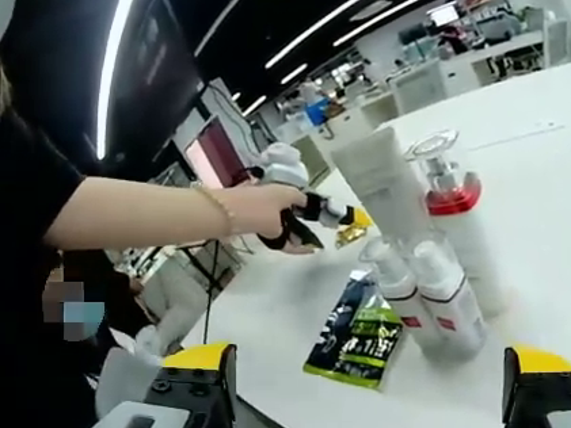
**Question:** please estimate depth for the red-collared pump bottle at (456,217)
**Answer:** ~0.165 m

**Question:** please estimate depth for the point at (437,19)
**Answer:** ~3.491 m

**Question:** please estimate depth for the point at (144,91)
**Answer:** ~0.847 m

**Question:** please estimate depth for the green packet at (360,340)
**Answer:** ~0.281 m

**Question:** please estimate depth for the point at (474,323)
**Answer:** ~0.166 m

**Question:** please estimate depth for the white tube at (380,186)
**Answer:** ~0.206 m

